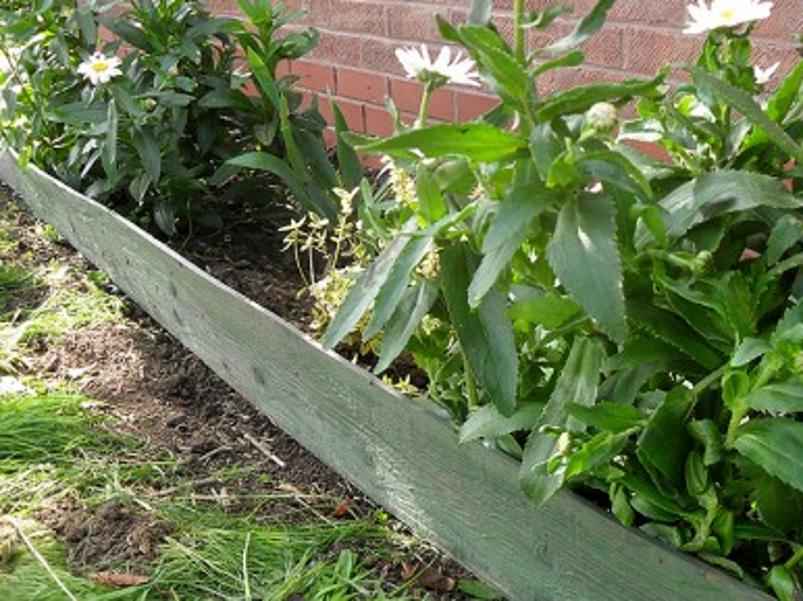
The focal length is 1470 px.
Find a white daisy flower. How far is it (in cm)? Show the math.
Pixel: (729, 9)
Edges: (683, 32), (770, 3)
Apparent size = sqrt((770 - 683)^2 + (32 - 3)^2) = 92 px
Real size: about 8.5 cm
Depth = focal length * real size / apparent size = 1470 * 8.5 / 92 = 135.8 cm
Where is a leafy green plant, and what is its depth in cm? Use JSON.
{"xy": [277, 109], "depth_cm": 230.2}
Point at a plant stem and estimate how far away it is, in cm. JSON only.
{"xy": [519, 21], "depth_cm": 131.6}
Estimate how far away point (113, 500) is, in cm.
178.7
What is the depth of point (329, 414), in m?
1.783
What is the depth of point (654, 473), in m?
1.349
